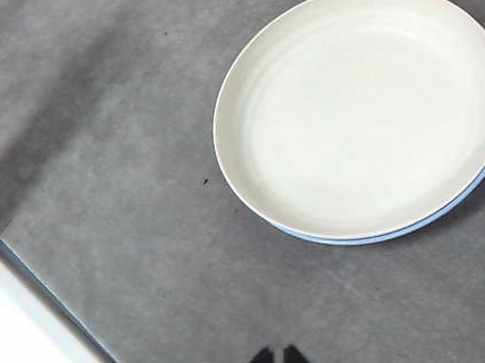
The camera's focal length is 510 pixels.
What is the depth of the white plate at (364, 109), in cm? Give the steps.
Actual size ~ 19.6 cm
Edges: (261, 214), (464, 12)
Size in the image = sqrt((464 - 261)**2 + (214 - 12)**2) = 286 px
Distance = focal length * actual size / size in the image = 510 * 19.6 / 286 = 35.0 cm
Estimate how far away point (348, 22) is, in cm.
40.7
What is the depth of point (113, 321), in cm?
40.1
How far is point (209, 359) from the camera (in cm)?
36.0
